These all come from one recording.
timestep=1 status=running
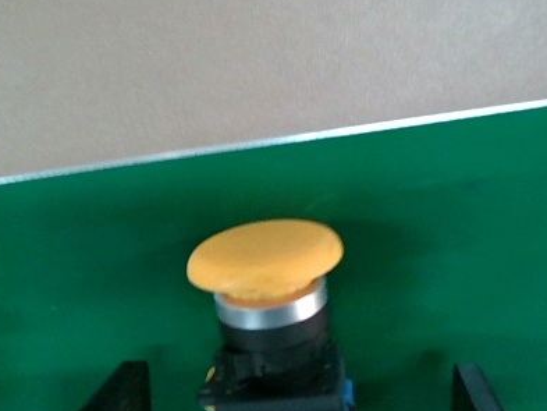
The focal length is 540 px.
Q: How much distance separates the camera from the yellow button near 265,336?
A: 0.142 meters
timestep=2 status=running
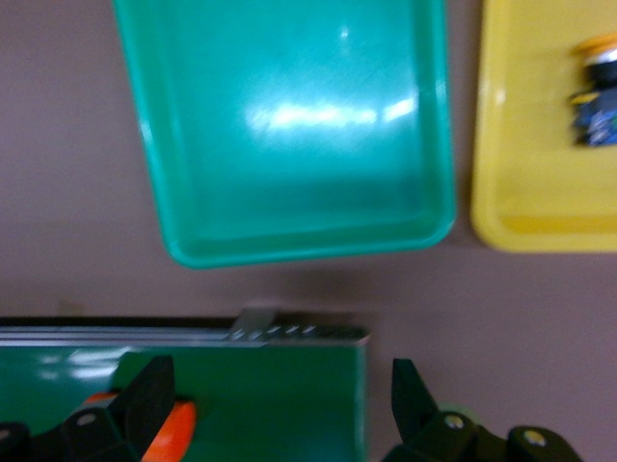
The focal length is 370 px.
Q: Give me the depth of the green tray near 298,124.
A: 0.322 meters
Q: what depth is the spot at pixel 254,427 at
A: 0.314 meters
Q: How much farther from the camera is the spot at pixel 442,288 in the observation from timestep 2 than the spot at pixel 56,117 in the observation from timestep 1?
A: 0.104 meters
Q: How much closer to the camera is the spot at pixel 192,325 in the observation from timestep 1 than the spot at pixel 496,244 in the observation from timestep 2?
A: 0.140 meters
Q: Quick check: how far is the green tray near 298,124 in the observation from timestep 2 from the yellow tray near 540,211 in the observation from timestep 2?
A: 0.221 meters
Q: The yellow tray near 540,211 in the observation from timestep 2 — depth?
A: 0.317 meters
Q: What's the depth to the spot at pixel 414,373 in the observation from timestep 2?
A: 0.132 meters
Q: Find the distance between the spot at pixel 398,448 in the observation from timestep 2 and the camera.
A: 0.088 meters
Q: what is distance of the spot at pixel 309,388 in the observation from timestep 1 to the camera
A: 0.142 meters
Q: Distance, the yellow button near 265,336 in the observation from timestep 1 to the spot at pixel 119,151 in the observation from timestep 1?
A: 0.126 meters
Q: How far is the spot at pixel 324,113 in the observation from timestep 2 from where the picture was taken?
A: 0.318 meters
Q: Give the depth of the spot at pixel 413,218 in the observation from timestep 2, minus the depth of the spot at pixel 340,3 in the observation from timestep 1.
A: 0.114 meters
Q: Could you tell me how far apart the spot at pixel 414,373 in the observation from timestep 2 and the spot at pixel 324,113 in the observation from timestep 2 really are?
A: 0.241 meters
